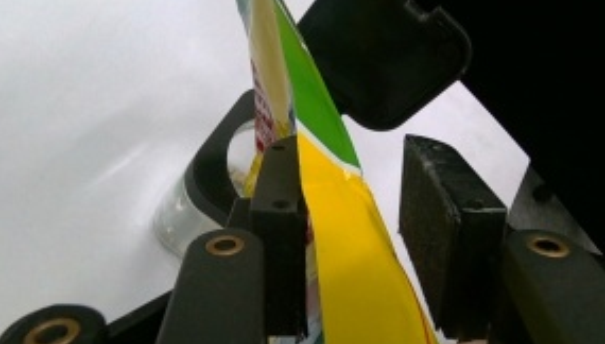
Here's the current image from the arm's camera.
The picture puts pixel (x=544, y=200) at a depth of 161.9 centimetres.
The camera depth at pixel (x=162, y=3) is 32.7 centimetres.
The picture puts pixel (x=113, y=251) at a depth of 24.8 centimetres.
